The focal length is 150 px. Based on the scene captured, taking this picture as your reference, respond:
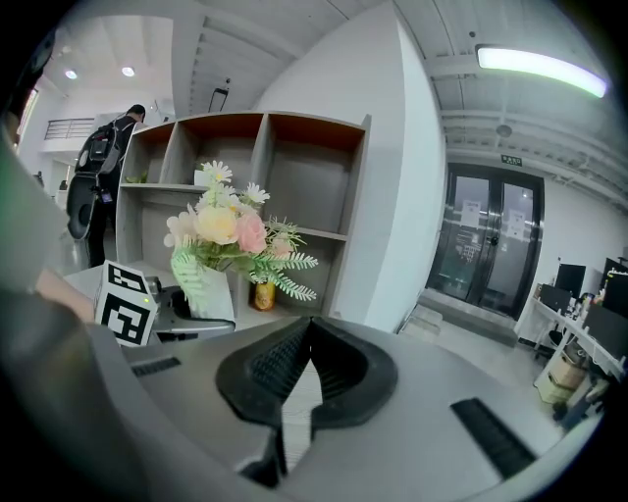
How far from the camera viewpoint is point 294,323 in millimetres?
95

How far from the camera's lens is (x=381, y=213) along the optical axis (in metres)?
0.45

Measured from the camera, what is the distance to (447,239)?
84.93 inches

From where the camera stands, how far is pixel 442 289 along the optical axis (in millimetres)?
2197

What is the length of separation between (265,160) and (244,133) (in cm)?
15.8

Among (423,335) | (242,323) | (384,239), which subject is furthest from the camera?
(423,335)

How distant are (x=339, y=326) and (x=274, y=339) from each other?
0.04 meters

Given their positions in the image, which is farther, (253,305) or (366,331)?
(253,305)

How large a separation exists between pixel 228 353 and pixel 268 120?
1.499ft

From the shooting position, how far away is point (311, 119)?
0.30 meters

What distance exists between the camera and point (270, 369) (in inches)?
2.48

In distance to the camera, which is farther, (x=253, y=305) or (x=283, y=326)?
(x=253, y=305)

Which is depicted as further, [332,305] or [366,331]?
[332,305]

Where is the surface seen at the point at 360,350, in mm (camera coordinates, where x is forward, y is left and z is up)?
(62, -22, -51)

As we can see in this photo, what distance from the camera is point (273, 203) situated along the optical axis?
453 mm

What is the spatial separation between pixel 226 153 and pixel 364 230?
547 millimetres

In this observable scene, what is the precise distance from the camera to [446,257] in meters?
2.17

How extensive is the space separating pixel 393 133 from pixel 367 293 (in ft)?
1.87

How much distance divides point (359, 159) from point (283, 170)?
23.8cm

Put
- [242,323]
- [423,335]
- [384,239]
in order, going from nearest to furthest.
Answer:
[242,323] → [384,239] → [423,335]

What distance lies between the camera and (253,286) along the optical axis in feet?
1.46

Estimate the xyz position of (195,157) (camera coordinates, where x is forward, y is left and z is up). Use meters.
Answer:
(0.413, 0.445, 0.333)

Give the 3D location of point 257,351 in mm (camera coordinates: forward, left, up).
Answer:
(60, 28, -51)
